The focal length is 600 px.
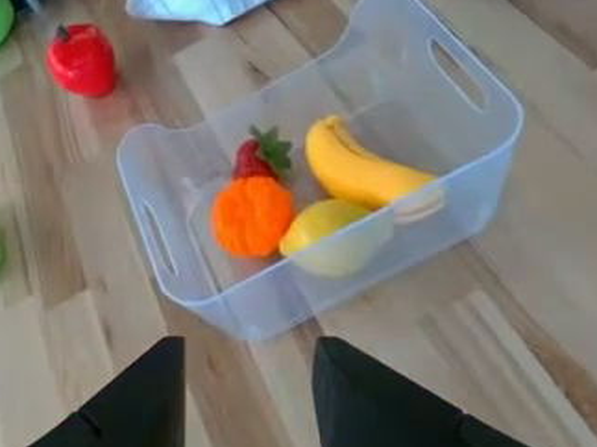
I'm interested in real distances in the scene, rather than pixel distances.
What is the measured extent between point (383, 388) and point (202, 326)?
29.7cm

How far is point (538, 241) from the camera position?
349 millimetres

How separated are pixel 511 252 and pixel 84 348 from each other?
27.0 centimetres

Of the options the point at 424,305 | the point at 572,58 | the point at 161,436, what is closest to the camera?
the point at 161,436

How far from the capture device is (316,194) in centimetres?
39.9

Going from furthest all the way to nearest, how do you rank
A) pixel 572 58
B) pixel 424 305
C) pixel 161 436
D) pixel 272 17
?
pixel 272 17, pixel 572 58, pixel 424 305, pixel 161 436

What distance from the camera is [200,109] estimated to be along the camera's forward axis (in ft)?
1.532

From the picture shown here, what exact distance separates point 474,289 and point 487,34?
18.8 cm

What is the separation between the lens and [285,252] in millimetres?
352

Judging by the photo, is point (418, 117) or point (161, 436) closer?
point (161, 436)

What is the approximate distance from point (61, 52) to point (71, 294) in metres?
0.199

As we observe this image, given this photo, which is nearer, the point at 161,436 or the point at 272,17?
the point at 161,436

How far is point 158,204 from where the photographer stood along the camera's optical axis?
15.00 inches

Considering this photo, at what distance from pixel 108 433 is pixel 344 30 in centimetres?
44.1

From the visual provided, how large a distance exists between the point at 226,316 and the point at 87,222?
17.9cm

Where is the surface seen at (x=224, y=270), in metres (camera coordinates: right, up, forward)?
(-0.049, -0.031, 0.390)

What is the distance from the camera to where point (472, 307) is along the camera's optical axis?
0.338 m

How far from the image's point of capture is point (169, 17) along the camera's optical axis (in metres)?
0.514

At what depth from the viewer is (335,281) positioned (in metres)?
0.333

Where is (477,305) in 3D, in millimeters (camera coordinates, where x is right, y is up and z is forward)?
(95, -45, 339)

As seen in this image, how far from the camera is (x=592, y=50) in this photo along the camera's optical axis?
1.328 ft

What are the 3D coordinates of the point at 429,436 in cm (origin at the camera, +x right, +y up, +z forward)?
(1.5, -2.5, 7.1)

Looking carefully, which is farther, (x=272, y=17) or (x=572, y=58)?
(x=272, y=17)
